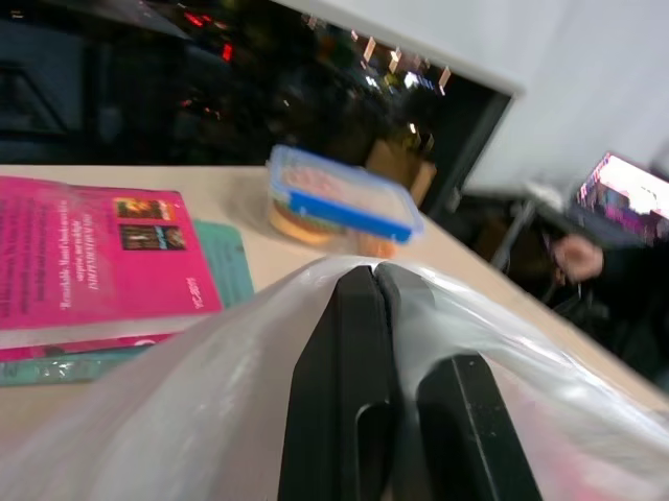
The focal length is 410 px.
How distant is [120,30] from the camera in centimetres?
86.9

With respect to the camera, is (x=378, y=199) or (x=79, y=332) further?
(x=378, y=199)

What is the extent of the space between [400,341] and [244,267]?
1.074 feet

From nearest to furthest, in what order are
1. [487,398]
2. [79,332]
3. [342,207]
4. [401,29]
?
1. [487,398]
2. [79,332]
3. [342,207]
4. [401,29]

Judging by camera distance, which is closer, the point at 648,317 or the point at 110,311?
the point at 110,311

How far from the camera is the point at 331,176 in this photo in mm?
516

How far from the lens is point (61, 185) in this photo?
0.332 meters

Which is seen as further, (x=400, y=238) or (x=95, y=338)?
(x=400, y=238)

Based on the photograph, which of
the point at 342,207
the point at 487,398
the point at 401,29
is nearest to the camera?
the point at 487,398

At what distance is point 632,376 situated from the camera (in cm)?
56.9

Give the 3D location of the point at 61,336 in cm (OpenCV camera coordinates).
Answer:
(-15.6, 4.9, 23.6)

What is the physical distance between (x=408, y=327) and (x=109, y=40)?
1046 millimetres

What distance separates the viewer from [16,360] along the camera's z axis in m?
0.236

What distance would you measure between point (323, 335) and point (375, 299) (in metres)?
0.012

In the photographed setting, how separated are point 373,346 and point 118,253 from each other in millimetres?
277

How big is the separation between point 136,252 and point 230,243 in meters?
0.113

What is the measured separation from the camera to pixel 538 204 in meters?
1.240

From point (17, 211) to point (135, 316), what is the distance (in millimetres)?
126

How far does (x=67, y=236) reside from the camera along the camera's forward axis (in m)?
0.287

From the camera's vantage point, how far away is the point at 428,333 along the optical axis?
0.229 feet

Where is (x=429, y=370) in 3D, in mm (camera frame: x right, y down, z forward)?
(15, 19, 65)

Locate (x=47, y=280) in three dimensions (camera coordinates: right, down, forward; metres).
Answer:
(-0.174, 0.017, 0.251)

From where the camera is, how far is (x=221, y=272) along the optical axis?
36.6cm
